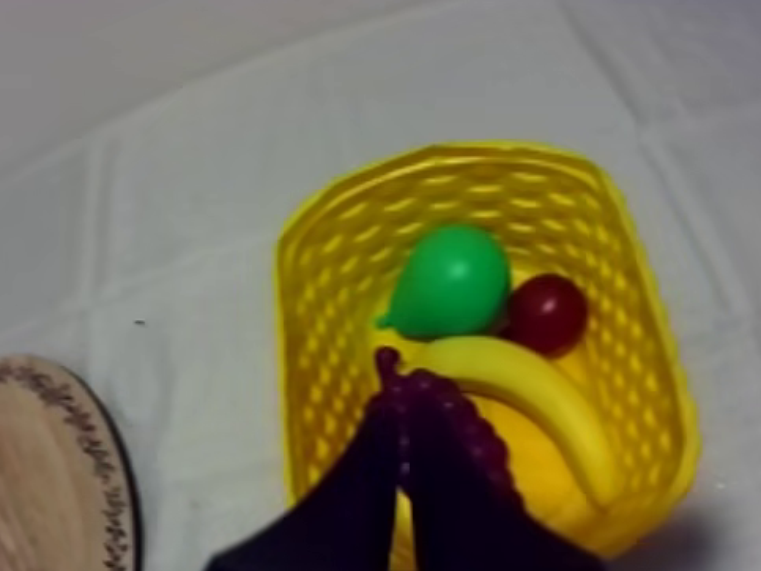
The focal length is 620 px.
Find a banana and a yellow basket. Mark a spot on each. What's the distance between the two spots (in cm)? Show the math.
Banana: at (500, 371), depth ~ 34.0 cm
Yellow basket: at (525, 190), depth ~ 34.3 cm
Offset in the image plane ~ 10.3 cm
Depth offset = 34.3 - 34.0 = 0.3 cm
Distance = sqrt(offset in the image plane**2 + depth offset**2) = sqrt(10.3**2 + 0.3**2) = 10.3 cm
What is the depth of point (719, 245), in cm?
39.2
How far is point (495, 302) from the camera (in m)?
0.346
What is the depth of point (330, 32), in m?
0.573
